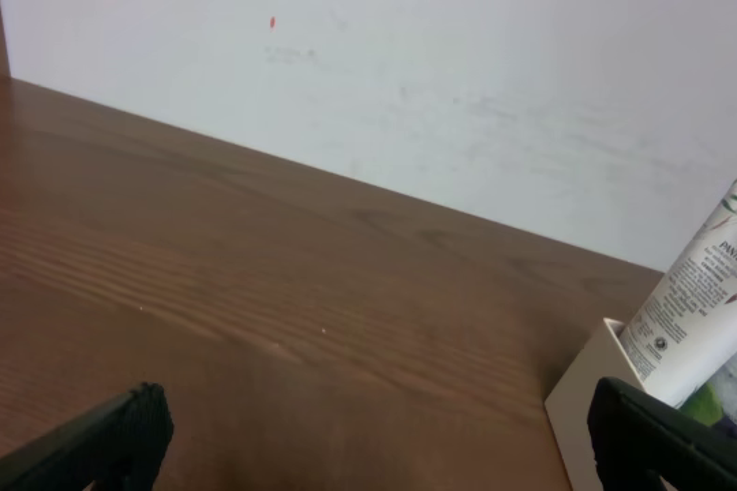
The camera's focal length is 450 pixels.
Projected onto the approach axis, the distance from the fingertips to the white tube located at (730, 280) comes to 13.5 cm.
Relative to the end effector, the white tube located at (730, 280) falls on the right.
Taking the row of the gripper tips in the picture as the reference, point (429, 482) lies below it.
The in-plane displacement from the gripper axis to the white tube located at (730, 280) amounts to 19.7 cm to the right and 4.9 cm down.
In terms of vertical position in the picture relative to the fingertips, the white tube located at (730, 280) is further up.
